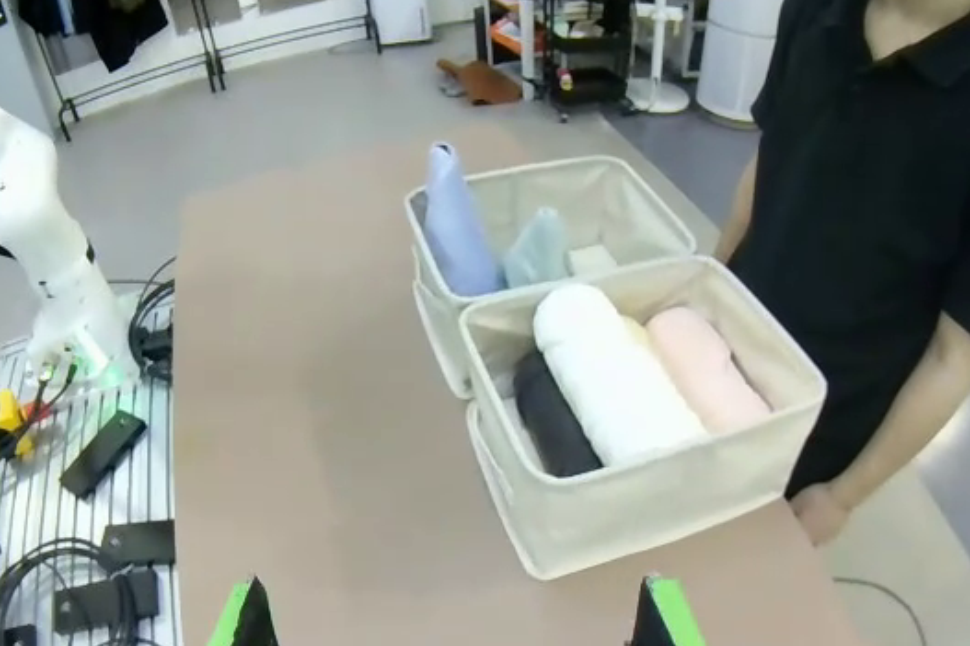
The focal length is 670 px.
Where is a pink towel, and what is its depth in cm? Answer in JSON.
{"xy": [694, 354], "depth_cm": 63.6}
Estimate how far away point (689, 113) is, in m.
3.007
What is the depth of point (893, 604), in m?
1.360
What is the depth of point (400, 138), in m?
2.930
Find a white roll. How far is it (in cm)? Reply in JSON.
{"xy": [630, 409], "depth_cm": 52.2}
